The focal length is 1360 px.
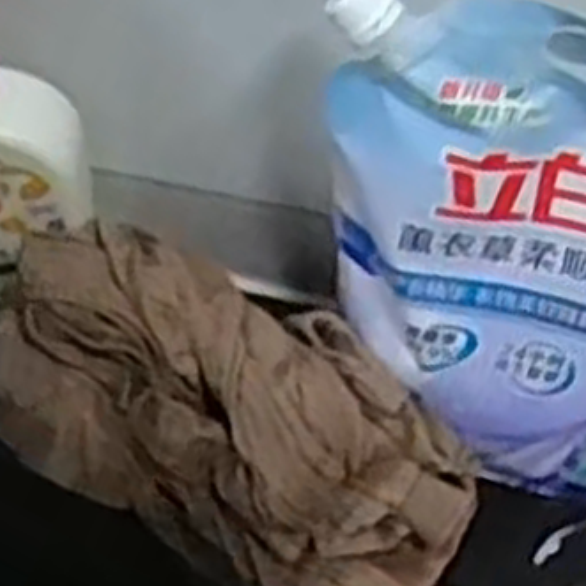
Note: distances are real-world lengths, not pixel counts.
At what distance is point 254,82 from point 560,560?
36.8 centimetres

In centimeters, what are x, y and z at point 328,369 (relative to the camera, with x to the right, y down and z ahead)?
(1.6, 3.4, 63.4)

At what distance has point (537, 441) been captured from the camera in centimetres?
65.9

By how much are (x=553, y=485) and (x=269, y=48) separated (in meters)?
0.251

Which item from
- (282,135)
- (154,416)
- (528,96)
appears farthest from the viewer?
(282,135)

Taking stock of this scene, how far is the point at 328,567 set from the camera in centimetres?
63.0

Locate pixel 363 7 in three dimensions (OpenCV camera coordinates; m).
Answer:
(0.028, -0.113, 0.538)

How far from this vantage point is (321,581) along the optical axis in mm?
631

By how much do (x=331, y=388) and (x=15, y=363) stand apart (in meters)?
0.147

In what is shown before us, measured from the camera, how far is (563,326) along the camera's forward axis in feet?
2.016

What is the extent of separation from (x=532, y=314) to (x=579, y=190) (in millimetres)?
68

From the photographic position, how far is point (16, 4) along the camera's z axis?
25.18 inches

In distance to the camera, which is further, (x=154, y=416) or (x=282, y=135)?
(x=282, y=135)

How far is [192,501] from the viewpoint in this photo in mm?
636

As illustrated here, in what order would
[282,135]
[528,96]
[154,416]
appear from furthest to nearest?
[282,135] > [154,416] > [528,96]

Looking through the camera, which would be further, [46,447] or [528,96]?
[46,447]

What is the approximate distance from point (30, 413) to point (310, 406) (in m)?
0.131

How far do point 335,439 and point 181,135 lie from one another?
17.7 centimetres

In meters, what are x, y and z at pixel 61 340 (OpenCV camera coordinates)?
(-0.106, 0.022, 0.622)

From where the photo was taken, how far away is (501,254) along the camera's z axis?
599 mm

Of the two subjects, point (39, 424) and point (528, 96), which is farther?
point (39, 424)

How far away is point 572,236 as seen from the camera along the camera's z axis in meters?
0.586

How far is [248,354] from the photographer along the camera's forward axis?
0.612 m
